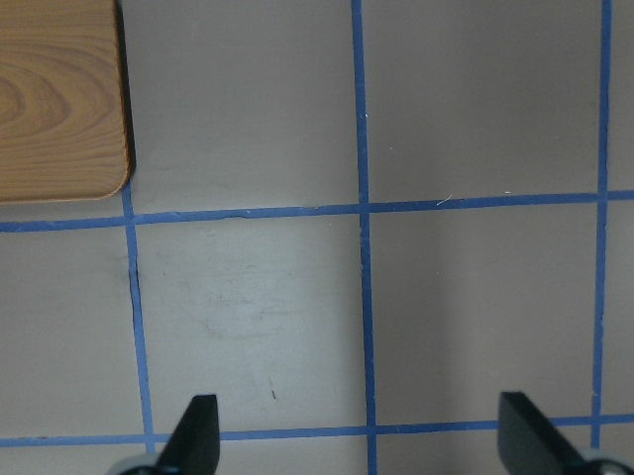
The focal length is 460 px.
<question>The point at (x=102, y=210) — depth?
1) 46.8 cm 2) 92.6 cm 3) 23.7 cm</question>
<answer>1</answer>
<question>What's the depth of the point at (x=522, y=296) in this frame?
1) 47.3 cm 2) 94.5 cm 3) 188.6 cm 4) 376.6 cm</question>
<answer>1</answer>
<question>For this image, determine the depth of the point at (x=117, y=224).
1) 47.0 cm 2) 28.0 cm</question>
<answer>1</answer>
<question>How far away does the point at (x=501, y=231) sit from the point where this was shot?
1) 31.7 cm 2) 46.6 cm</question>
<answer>2</answer>
